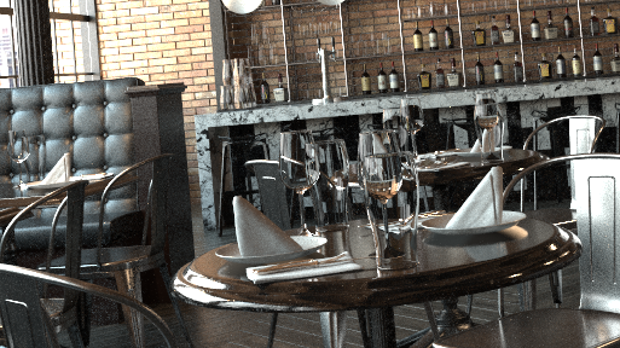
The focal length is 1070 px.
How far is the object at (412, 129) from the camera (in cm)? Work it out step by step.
Endpoints: (404, 98), (416, 159)
Real size ≈ 24.4 cm
Size in pixels = √((416 - 404)² + (159 - 98)²) = 62 px
Distance from the camera = focal length × real size / size in pixels = 1070 × 24.4 / 62 = 421.1 cm
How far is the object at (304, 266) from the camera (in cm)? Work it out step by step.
Endpoints: (248, 278), (354, 261)
Real size ≈ 20.6 cm
Size in pixels = √((354 - 248)² + (278 - 261)²) = 107 px
Distance from the camera = focal length × real size / size in pixels = 1070 × 20.6 / 107 = 206.0 cm
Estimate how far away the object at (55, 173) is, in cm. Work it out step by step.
Endpoints: (29, 189), (70, 154)
Real size ≈ 23.1 cm
Size in pixels = √((70 - 29)² + (189 - 154)²) = 54 px
Distance from the camera = focal length × real size / size in pixels = 1070 × 23.1 / 54 = 457.7 cm
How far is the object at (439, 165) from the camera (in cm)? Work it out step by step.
Endpoints: (416, 168), (469, 163)
Real size ≈ 18.8 cm
Size in pixels = √((469 - 416)² + (168 - 163)²) = 53 px
Distance from the camera = focal length × real size / size in pixels = 1070 × 18.8 / 53 = 379.5 cm
